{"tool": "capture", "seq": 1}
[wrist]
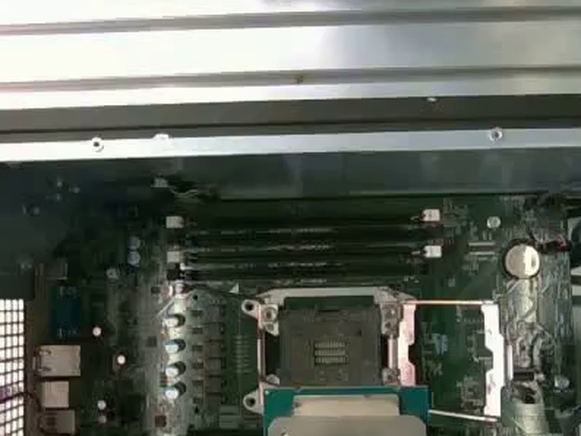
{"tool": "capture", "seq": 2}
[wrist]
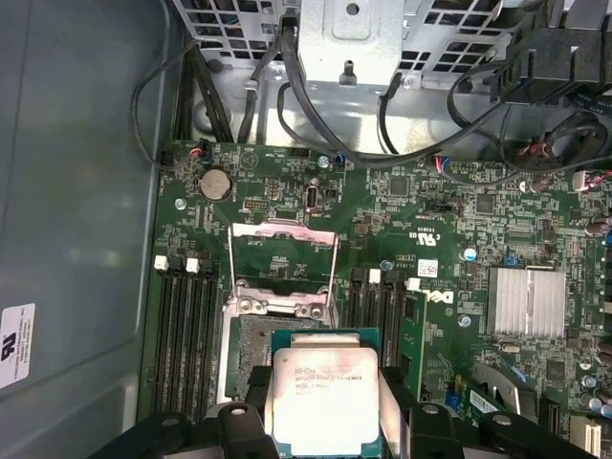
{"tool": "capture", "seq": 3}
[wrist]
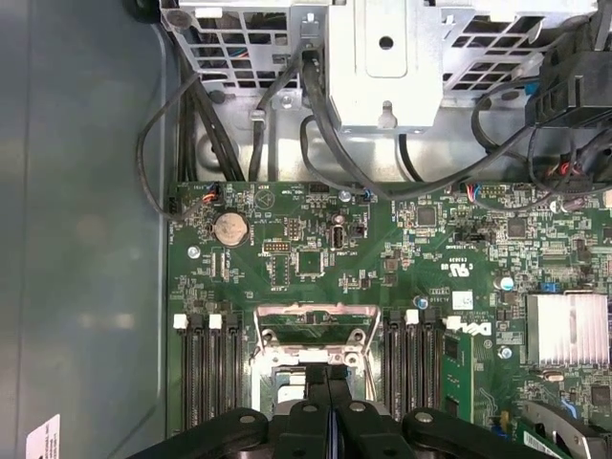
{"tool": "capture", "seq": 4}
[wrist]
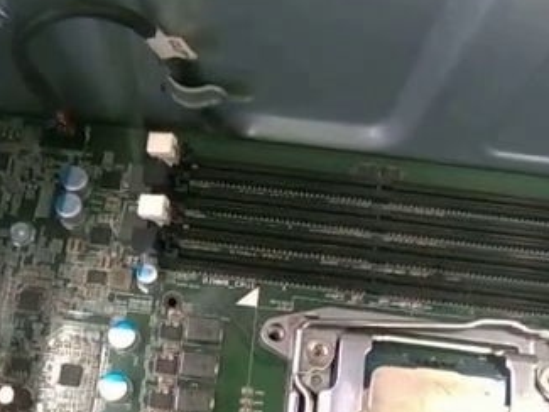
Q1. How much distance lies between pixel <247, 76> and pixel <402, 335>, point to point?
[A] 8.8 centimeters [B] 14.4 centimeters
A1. A

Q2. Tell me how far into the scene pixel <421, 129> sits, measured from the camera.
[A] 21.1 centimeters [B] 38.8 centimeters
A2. A

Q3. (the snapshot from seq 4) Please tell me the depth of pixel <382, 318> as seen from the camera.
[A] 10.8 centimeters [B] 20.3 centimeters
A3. B

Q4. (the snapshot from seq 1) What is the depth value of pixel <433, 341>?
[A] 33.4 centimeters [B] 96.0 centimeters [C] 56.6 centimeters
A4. A

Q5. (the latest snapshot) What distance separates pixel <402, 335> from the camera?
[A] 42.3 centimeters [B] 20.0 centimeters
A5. B

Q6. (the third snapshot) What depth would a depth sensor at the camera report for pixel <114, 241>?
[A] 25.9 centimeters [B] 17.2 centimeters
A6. B

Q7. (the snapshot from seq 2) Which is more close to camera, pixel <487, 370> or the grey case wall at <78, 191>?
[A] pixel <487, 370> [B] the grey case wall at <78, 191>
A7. B

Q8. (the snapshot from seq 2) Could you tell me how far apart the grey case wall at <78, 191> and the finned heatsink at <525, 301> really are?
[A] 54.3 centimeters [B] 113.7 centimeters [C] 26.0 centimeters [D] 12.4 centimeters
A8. C

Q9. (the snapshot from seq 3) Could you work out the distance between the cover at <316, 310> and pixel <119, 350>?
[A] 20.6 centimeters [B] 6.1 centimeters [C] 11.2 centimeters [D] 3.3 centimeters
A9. C

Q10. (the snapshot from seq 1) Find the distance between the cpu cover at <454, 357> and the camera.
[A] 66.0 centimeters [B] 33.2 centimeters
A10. B

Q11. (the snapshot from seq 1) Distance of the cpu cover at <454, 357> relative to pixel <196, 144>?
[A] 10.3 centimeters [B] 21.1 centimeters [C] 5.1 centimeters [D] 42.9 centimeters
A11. B

